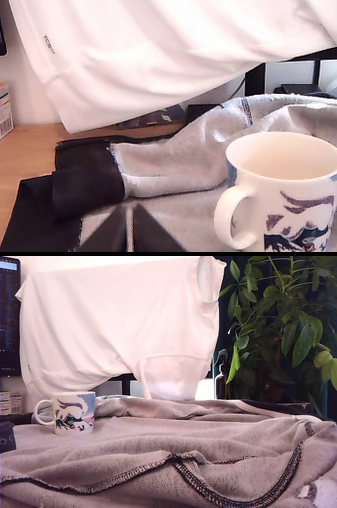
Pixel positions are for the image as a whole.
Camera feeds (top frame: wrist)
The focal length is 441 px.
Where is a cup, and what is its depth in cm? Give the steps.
Pixel: (284, 199)
Endpoints: (226, 189), (335, 209)
Size in the image = sqrt((335 - 226)^2 + (209 - 189)^2) = 111 px
Physical size ≈ 7.6 cm
Distance from the camera = focal length * physical size / size in the image = 441 * 7.6 / 111 = 30.2 cm
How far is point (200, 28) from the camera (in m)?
0.46
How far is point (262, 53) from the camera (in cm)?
45.7
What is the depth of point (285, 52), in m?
0.45
